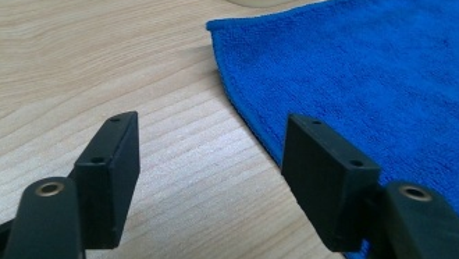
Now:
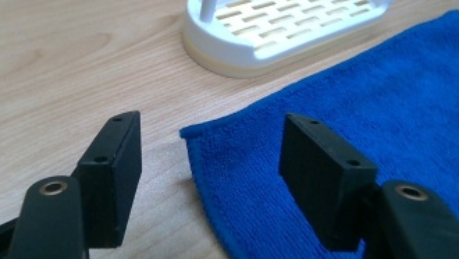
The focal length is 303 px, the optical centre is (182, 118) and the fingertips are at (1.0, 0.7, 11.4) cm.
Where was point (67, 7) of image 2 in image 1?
out of view
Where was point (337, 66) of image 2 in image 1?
out of view
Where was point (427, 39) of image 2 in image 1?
out of view
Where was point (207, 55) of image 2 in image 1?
out of view
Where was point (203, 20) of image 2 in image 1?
out of view
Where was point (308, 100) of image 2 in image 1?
[311, 22]
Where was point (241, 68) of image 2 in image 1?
out of view
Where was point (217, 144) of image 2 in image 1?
[235, 37]
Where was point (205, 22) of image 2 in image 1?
out of view
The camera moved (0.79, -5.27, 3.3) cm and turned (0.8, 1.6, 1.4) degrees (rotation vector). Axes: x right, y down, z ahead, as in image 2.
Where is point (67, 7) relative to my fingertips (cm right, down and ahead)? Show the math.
Same point in image 1: out of view, so can't triangulate
Estimated depth ≈ 20.6 cm
Right of the camera = (x − centre x) × depth / focal length = (67 − 182) × 20.6 / 303 = -7.8 cm
Down from the camera = (y − centre y) × depth / focal length = (7 − 118) × 20.6 / 303 = -7.5 cm
Offset = (right, down, depth) − fingertips = (-7.8, -7.5, 20.6) − (1.0, 0.7, 11.4) = (-8.8, -8.2, 9.2) cm
Between the fingers? no
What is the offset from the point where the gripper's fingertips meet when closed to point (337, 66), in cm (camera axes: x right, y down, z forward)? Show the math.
Same point in image 1: out of view, so can't triangulate
Estimated depth ≈ 18.4 cm
Right of the camera = (x − centre x) × depth / focal length = (337 − 182) × 18.4 / 303 = 9.4 cm
Down from the camera = (y − centre y) × depth / focal length = (66 − 118) × 18.4 / 303 = -3.2 cm
Offset = (right, down, depth) − fingertips = (9.4, -3.2, 18.4) − (1.0, 0.7, 11.4) = (8.4, -3.9, 7.0) cm
Between the fingers? no
